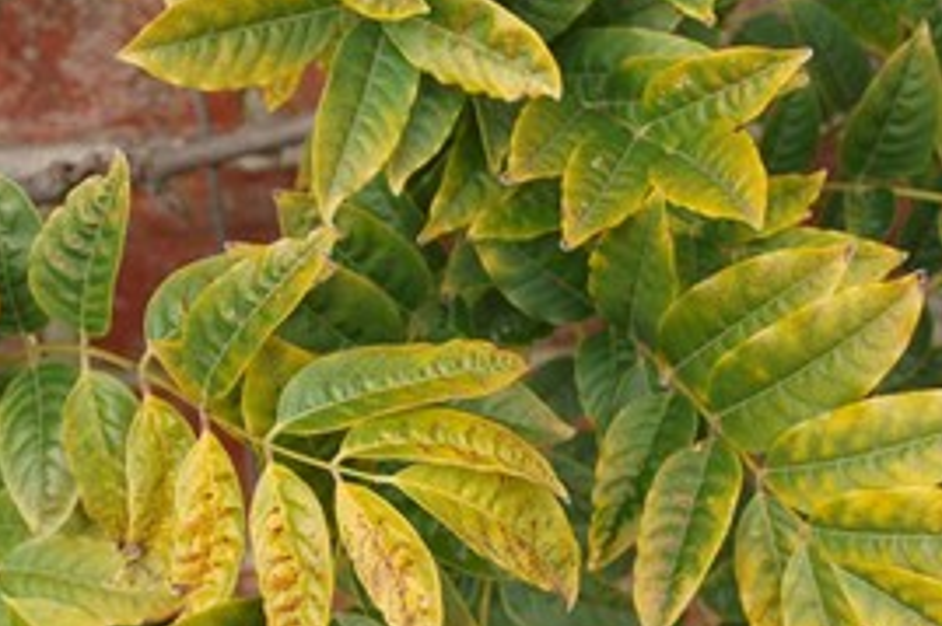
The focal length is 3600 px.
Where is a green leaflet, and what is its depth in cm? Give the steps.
Location: (390, 382)
Opposite edges: (274, 410), (523, 361)
Size in pixels = √((523 − 274)² + (410 − 361)²) = 254 px
Physical size ≈ 6.8 cm
Distance from the camera = focal length × physical size / size in pixels = 3600 × 6.8 / 254 = 96.4 cm
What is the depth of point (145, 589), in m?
1.007
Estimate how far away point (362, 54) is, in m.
1.014
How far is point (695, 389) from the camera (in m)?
1.017
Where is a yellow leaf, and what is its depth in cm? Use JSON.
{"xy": [292, 568], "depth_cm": 96.1}
